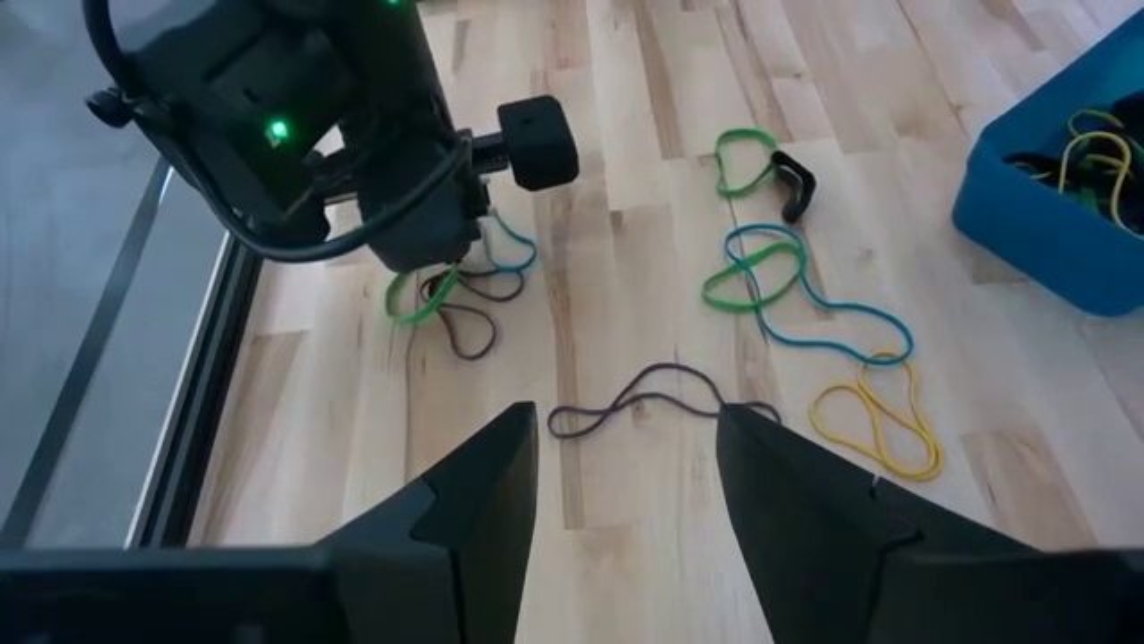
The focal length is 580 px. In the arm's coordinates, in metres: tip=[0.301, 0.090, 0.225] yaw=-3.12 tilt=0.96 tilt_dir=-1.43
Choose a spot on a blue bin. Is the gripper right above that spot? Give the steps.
Blue bin: at (1043, 231)
Spot straight below the gripper: (675, 610)
Gap right in the image: about 0.227 m
Gap up in the image: about 0.182 m
Image right, in the arm's axes = (cos(yaw), sin(yaw)) = (cos(-3.12), sin(-3.12)) = (-1.000, -0.022)
Image up, in the arm's axes = (-sin(yaw), cos(yaw)) = (0.022, -1.000)
Move = gap right * image right + gap up * image up = 0.227 * (-1.000, -0.022) + 0.182 * (0.022, -1.000) = (-0.223, -0.187) m
Target = tip + move = (0.301, 0.090) + (-0.223, -0.187) = (0.078, -0.097) m
Length of the move = sqrt((-0.223)^2 + (-0.187)^2) = 0.291 m
Lined up (within 0.02 m)? 0.291 >= 0.02, so no
